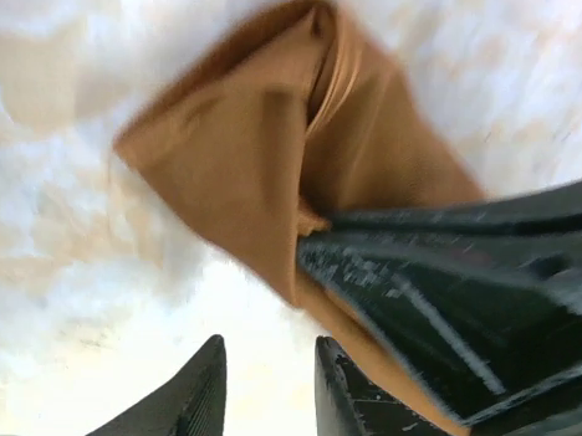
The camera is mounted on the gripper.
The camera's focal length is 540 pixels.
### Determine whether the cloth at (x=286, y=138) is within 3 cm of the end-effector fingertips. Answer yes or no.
no

